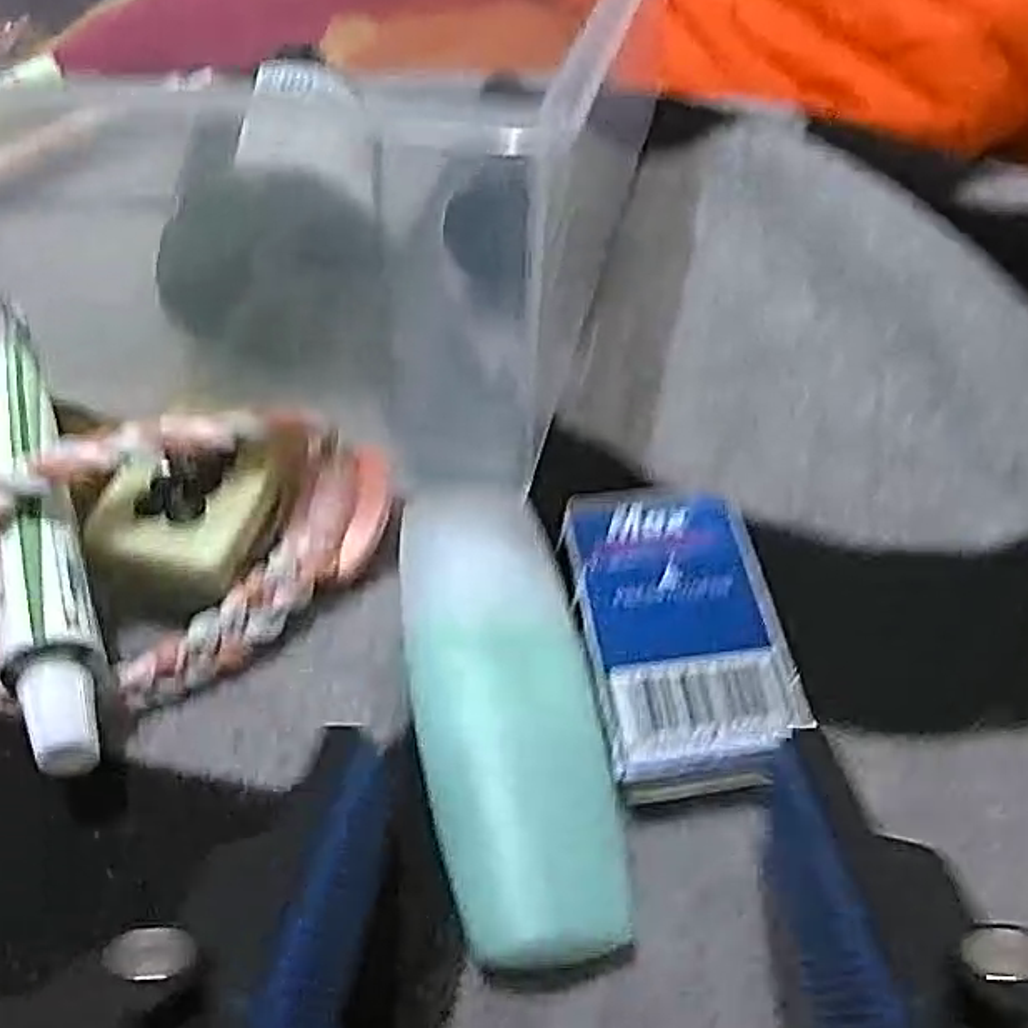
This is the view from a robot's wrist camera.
Width of the mint bottle located at (x=514, y=750) greater than 5 cm? True or false?
False.
Which is nearer to the camera, would you say: the grey blanket located at (x=1005, y=465) or the mint bottle located at (x=514, y=750)?
The mint bottle.
Any idea how far the grey blanket located at (x=1005, y=465) is from the mint bottle located at (x=514, y=750)? Roughly is fine.
About 11 cm.
